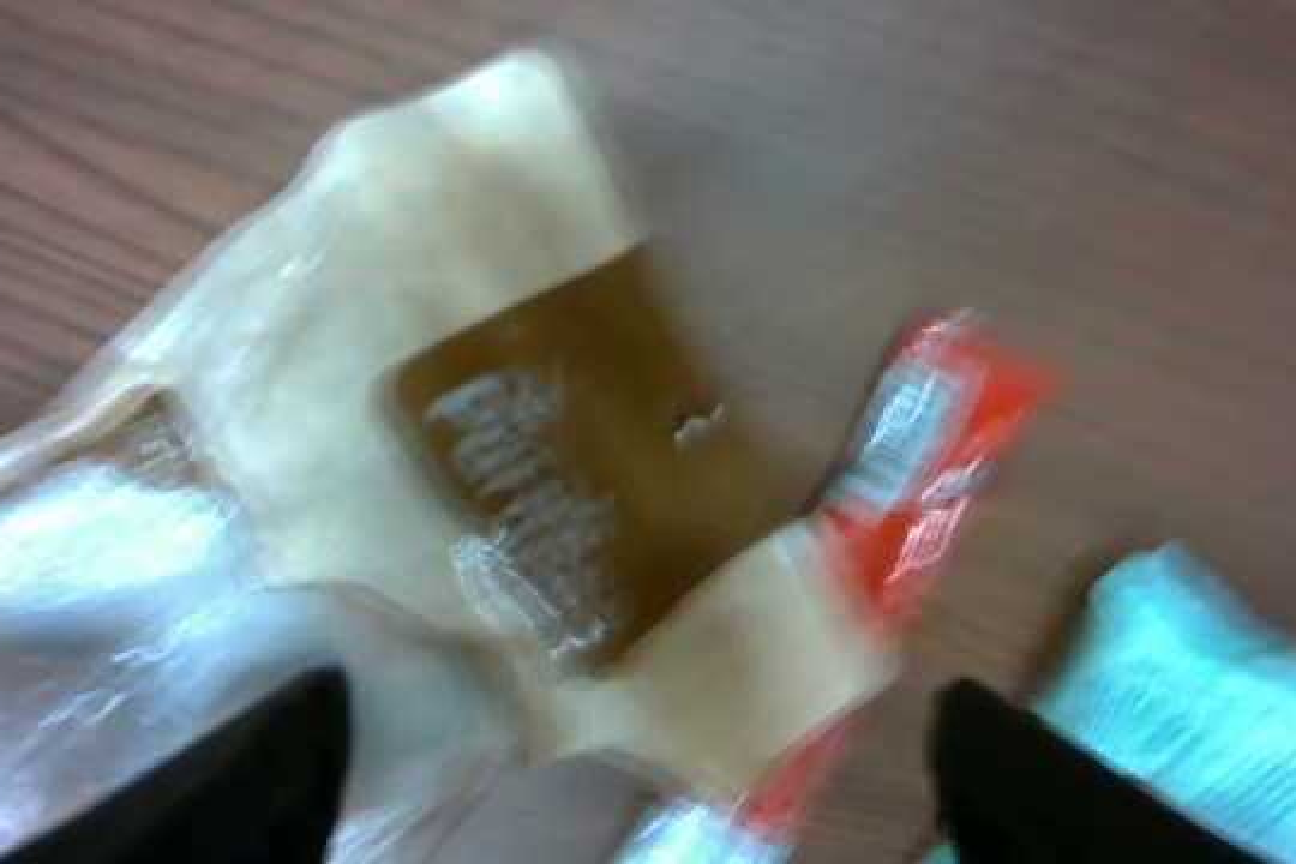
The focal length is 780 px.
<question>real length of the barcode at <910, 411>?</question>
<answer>around 3.4 centimeters</answer>
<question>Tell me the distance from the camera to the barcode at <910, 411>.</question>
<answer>around 17.8 centimeters</answer>
